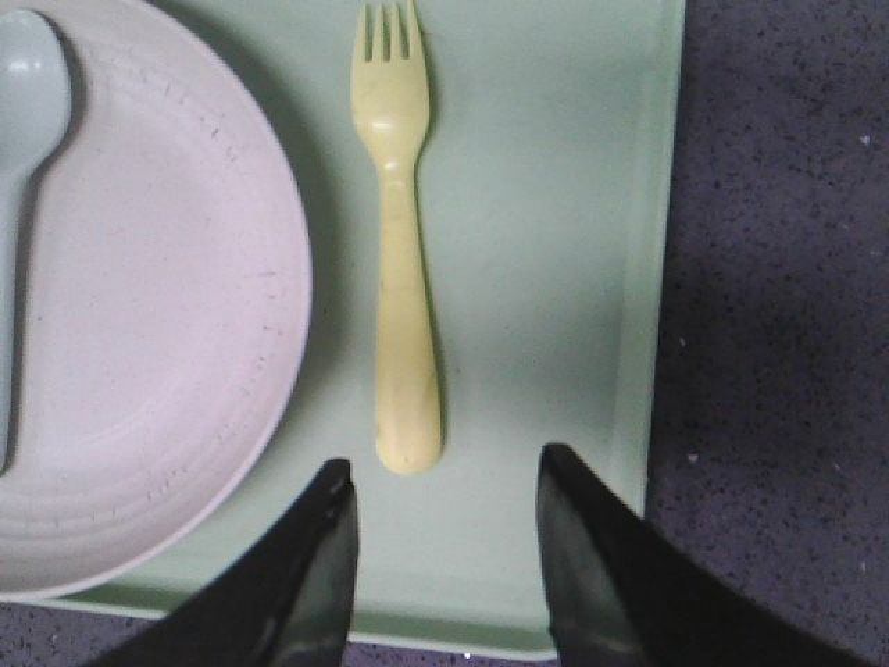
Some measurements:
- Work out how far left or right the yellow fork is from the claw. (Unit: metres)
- left: 0.020 m
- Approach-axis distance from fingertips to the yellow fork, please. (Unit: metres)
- approx. 0.140 m
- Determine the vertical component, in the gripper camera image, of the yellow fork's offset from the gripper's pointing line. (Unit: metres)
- up: 0.063 m
